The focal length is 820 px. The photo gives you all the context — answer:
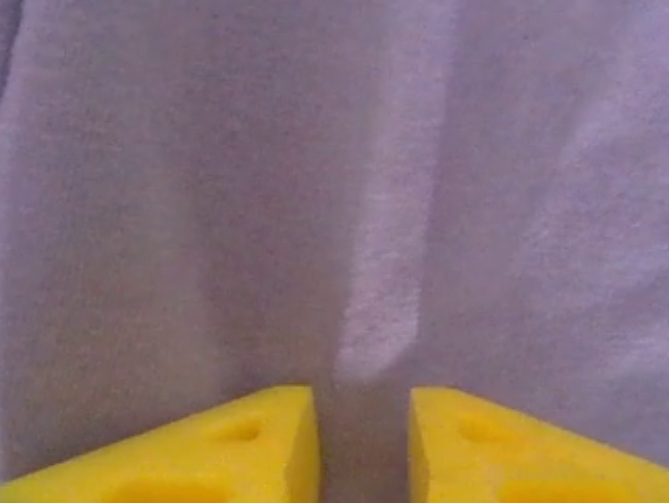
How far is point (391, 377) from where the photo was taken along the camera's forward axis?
0.352ft

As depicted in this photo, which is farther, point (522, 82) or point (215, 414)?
point (522, 82)

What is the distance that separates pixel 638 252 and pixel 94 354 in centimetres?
7.9

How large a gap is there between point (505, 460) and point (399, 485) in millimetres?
34

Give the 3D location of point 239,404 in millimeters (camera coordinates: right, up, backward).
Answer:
(-10, -16, -87)

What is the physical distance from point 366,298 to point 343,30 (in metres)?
0.034

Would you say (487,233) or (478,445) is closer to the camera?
(478,445)

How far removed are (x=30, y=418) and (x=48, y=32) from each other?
0.041 meters

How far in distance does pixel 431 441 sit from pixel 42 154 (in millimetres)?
48

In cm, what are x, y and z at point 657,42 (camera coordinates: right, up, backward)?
(4.8, 3.1, -11.7)

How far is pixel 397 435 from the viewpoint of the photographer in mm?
109

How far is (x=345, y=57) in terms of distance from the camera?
98mm

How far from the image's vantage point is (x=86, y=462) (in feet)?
0.250

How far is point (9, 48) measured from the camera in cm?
8.1

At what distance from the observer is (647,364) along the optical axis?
126 millimetres

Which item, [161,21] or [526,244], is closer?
[161,21]

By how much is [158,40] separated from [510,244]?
5.4 centimetres

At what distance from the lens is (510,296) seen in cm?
11.3

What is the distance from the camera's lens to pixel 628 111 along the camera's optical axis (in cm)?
11.6

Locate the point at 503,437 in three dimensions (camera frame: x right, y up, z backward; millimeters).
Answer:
(17, -18, -81)

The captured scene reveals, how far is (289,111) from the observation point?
3.77 inches
